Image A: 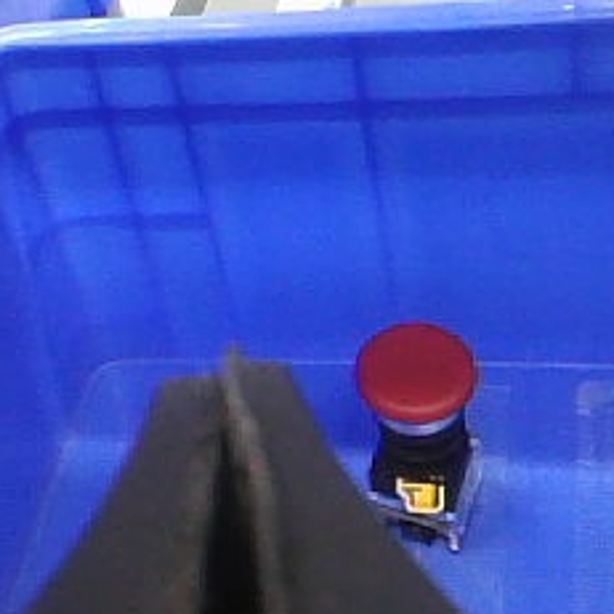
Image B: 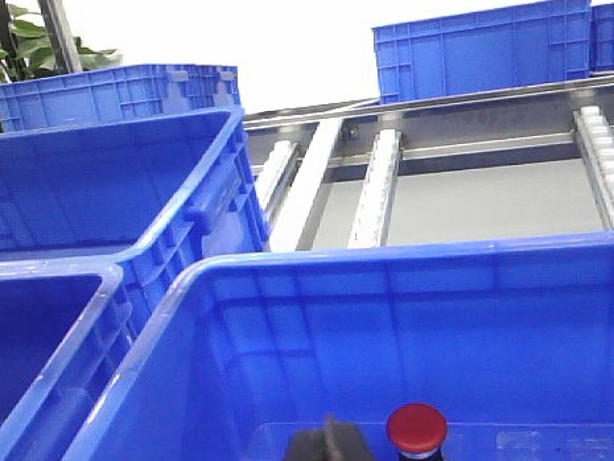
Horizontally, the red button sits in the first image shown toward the right.
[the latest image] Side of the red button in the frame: right.
